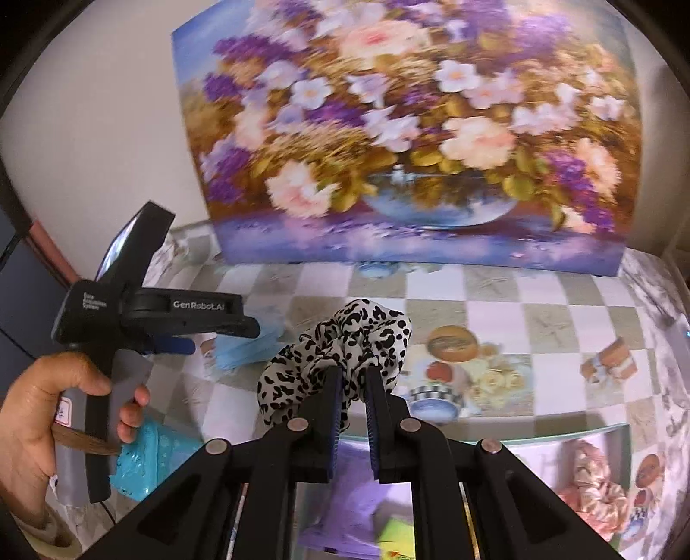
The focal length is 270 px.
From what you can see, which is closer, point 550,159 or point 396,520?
point 396,520

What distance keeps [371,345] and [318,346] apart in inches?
1.11

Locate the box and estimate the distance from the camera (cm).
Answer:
(541,463), 15.3 cm

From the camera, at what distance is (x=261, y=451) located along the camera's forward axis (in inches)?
2.43

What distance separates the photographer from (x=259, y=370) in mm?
267

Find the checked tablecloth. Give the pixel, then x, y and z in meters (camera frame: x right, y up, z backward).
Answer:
[496, 310], at (0.156, -0.008, -0.251)

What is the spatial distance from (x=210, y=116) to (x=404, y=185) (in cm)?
25.6

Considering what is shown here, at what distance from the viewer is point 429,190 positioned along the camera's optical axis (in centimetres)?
25.1

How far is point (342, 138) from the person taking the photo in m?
0.236

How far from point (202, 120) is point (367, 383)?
35.6 centimetres

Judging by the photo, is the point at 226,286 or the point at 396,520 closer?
the point at 396,520

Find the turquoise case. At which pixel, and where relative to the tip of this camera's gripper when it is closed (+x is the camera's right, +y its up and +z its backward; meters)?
(151, 452), offset (-0.163, -0.086, -0.015)

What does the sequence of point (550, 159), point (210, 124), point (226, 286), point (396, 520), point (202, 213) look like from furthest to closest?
1. point (202, 213)
2. point (226, 286)
3. point (210, 124)
4. point (550, 159)
5. point (396, 520)

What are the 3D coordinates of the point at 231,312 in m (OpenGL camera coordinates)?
(-0.080, -0.006, -0.167)

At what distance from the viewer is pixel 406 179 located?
9.83 inches

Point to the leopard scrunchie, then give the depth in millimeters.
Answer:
(341, 345), 130 millimeters

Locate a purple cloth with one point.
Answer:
(345, 504)

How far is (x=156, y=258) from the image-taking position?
1.530 feet

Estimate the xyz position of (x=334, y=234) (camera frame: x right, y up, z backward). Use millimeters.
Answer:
(-18, 83, -310)

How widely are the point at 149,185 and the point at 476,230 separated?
2.019ft

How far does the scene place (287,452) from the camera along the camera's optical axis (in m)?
0.063

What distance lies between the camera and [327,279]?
0.322 metres
